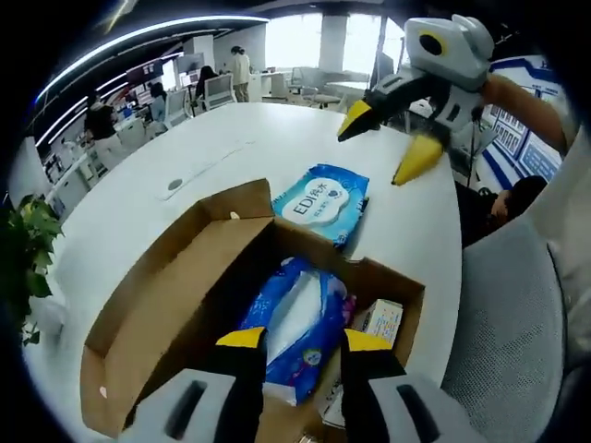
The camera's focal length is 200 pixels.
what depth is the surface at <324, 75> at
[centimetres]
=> 282.8 centimetres.
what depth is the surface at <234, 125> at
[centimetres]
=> 59.5 centimetres.
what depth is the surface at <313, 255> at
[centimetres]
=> 18.3 centimetres.
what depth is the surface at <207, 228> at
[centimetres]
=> 26.1 centimetres.
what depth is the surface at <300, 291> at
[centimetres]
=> 17.8 centimetres.
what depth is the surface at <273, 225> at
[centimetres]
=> 18.2 centimetres.
